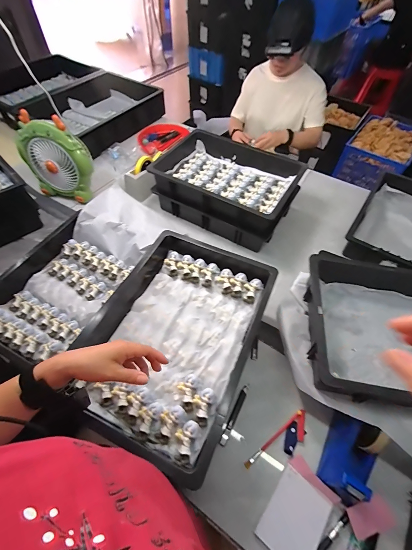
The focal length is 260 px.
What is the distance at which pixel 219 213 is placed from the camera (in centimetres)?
81.9

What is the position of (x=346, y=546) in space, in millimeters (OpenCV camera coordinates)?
(243, 469, 453)

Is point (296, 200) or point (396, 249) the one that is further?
point (296, 200)

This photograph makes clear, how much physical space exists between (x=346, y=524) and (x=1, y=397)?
61.2cm

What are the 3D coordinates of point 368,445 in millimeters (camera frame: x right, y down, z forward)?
(288, 302, 463)

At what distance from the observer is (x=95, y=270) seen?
0.833m

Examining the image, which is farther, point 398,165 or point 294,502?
point 398,165

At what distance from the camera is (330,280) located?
648 mm

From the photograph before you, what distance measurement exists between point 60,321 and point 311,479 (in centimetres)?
70.2

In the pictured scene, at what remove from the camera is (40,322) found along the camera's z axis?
0.734 meters

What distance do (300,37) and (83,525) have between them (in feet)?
4.776

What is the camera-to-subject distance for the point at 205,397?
479 mm

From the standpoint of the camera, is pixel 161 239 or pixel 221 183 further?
pixel 221 183

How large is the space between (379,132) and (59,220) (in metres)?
2.613

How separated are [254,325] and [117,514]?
1.140ft

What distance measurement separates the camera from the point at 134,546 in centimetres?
22.3

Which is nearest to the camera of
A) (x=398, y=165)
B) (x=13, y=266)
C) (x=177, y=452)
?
(x=177, y=452)

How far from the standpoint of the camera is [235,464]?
1.738ft

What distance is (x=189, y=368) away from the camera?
0.537m

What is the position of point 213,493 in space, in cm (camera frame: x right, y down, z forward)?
(1.5, 42.2, 50.5)

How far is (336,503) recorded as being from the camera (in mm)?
486

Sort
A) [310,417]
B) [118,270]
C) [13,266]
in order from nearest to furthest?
1. [310,417]
2. [118,270]
3. [13,266]

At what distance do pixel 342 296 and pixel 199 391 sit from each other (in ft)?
1.332
